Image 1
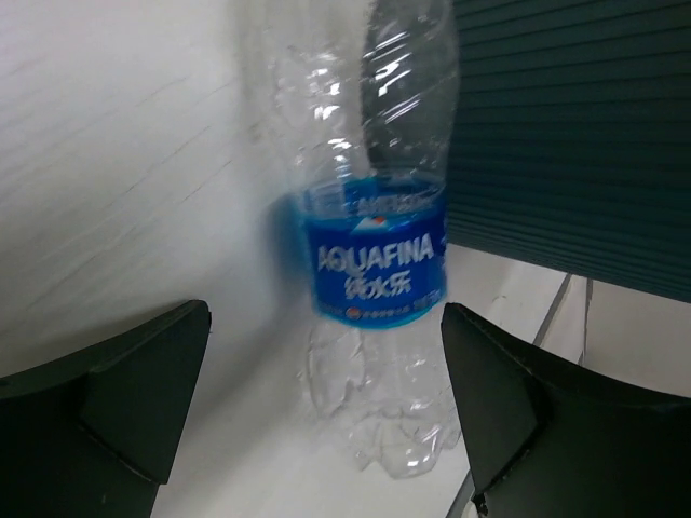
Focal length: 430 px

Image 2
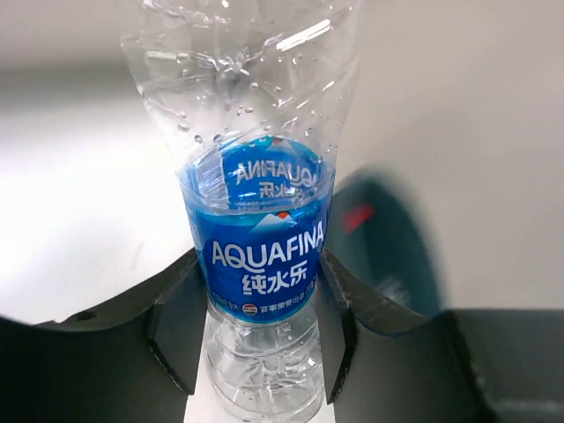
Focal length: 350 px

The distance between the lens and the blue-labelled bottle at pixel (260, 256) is 4.0 inches.
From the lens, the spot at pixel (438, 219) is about 24.8 inches away.
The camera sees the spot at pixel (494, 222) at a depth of 22.7 inches.
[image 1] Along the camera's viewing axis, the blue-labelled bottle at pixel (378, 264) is 5.4 inches out.
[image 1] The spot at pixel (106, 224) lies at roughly 4.8 inches from the camera.
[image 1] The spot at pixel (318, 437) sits 8.6 inches from the camera.
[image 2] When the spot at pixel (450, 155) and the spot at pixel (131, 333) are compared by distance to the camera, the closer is the spot at pixel (131, 333).
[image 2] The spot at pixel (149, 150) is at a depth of 19.6 inches.
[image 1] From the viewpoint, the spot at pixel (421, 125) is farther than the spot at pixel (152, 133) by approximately 1.0 inches.
